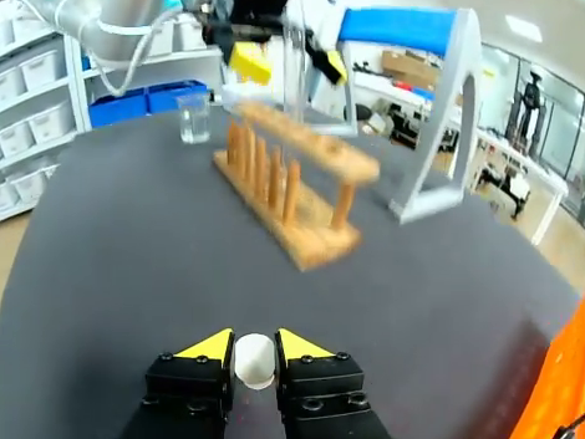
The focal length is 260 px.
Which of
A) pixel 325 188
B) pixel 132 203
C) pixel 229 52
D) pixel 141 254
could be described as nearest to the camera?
pixel 229 52

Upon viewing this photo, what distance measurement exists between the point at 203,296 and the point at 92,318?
0.319ft

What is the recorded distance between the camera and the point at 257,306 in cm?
19.1

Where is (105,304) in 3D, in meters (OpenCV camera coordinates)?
(-0.152, 0.068, 0.167)

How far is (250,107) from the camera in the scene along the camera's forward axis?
33.4cm

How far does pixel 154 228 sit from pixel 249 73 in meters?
0.181

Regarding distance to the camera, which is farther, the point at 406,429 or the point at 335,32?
the point at 335,32

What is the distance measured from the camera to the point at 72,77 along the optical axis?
42.03 inches

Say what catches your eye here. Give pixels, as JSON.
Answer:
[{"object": "small glass beaker", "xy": [197, 121]}, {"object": "small white stopper", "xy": [254, 361]}]

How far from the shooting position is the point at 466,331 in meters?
0.181

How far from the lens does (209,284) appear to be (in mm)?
201

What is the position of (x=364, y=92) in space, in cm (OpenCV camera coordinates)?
(90.3, -153.2, 284.8)

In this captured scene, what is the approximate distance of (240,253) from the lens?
0.235 metres

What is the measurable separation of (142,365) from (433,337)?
0.222 meters

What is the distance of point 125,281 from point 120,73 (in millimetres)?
2329

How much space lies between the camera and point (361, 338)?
0.175 meters

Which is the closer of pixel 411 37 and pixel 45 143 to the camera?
pixel 411 37

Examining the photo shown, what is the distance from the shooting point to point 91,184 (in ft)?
1.036
